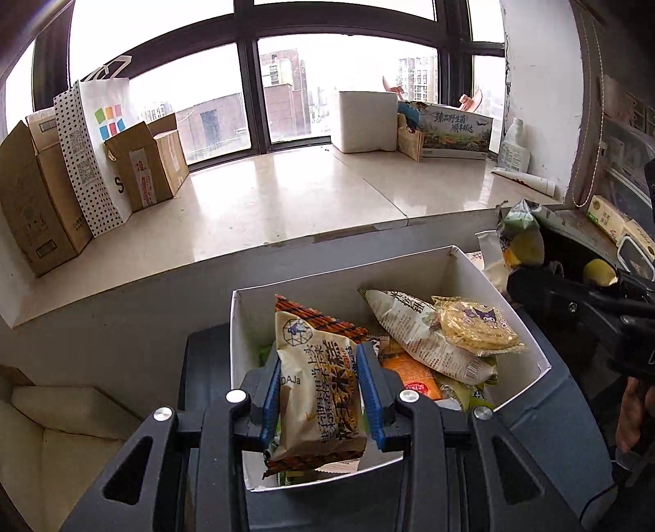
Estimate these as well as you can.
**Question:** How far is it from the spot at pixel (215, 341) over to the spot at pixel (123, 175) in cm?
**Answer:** 47.3 cm

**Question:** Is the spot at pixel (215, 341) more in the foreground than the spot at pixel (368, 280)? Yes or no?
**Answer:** no

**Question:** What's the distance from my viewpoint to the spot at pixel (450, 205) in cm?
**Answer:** 37.5 cm

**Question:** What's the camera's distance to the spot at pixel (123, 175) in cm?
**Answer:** 42.3 cm

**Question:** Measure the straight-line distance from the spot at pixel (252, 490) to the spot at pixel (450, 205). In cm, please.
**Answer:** 45.7 cm

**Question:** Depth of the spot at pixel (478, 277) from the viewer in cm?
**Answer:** 26.6 cm

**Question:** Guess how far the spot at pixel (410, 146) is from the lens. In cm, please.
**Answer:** 55.6 cm

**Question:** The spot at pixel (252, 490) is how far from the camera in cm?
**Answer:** 12.3 cm

